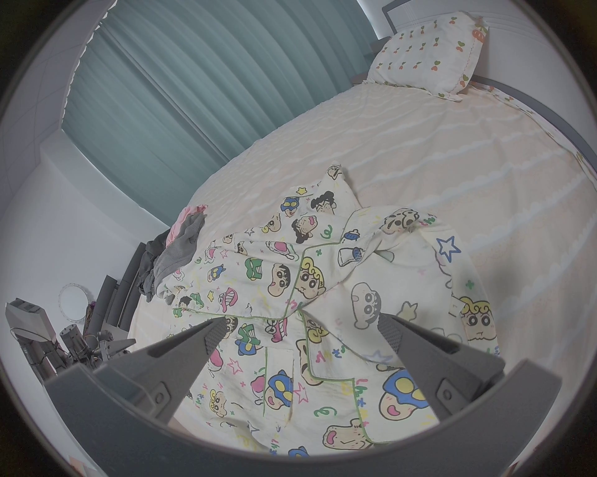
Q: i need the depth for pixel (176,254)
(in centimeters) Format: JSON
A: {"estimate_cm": 46.0}
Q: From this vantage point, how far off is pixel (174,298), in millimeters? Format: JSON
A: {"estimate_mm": 428}
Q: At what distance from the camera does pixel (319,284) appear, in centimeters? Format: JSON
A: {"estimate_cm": 18.5}
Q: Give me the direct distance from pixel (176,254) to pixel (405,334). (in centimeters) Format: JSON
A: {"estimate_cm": 61.0}
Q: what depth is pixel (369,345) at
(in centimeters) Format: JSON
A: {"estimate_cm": 12.6}
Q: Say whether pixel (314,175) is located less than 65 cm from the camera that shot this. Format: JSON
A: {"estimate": true}
